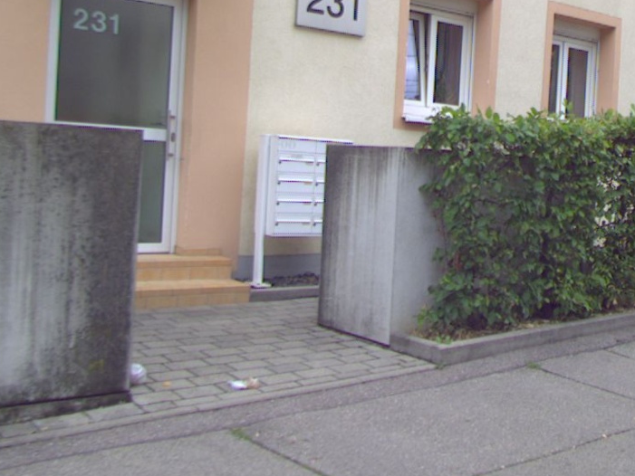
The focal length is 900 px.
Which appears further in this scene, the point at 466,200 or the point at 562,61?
the point at 562,61

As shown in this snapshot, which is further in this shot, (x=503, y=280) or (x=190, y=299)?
(x=190, y=299)

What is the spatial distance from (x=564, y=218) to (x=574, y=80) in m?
5.39

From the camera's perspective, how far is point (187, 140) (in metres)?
7.56

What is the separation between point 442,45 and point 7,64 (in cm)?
469

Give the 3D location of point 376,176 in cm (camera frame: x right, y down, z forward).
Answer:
(40, -39, 597)

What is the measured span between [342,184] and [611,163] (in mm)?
1897

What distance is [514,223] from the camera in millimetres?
5824

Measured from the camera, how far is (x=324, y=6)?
7958mm

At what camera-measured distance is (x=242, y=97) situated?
25.3 feet

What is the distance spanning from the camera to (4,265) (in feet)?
13.8

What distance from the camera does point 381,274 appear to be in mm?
5936

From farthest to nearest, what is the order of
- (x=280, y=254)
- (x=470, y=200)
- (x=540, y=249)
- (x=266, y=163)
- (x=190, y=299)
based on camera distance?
(x=280, y=254) → (x=266, y=163) → (x=190, y=299) → (x=540, y=249) → (x=470, y=200)

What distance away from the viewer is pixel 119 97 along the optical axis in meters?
7.29

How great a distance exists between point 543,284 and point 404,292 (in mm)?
1001

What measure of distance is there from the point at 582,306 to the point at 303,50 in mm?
3330

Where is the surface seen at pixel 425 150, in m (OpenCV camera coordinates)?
(0.71, -0.55, 5.83)

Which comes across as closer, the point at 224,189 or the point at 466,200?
the point at 466,200

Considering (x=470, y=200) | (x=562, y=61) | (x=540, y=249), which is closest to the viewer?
(x=470, y=200)

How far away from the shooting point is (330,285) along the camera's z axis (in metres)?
6.41

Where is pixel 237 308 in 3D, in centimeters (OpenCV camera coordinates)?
(-58, 50, 693)

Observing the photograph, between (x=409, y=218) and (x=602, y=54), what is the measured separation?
233 inches

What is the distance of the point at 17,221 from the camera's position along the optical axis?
4225 millimetres
